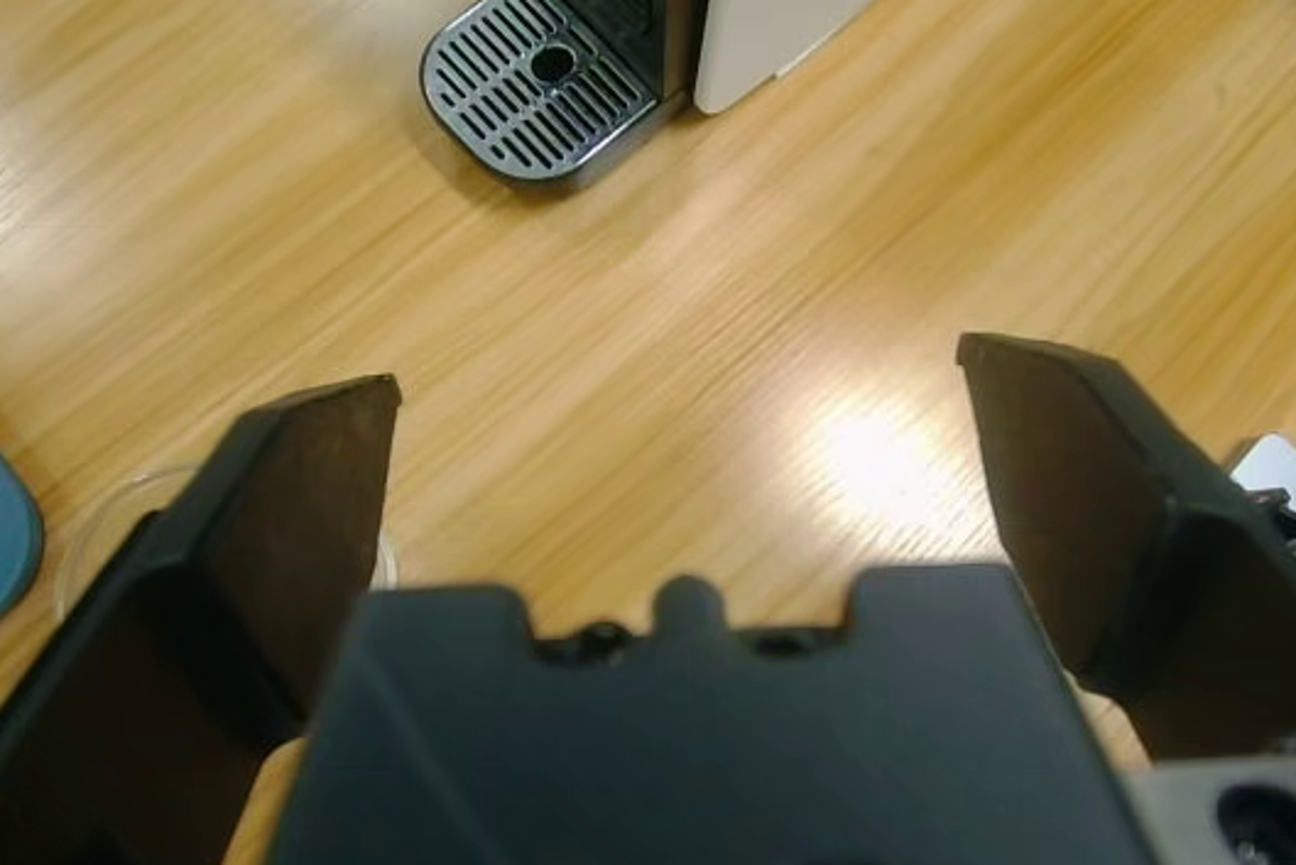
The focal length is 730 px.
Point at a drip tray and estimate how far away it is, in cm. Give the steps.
Position in the image: (523, 84)
Edges: (458, 18), (593, 156)
Apparent size = √((593 - 458)² + (156 - 18)²) = 193 px
Actual size ≈ 8.3 cm
Depth = focal length × actual size / apparent size = 730 × 8.3 / 193 = 31.4 cm
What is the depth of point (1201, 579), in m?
0.07
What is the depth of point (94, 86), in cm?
31.3
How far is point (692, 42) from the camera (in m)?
0.28
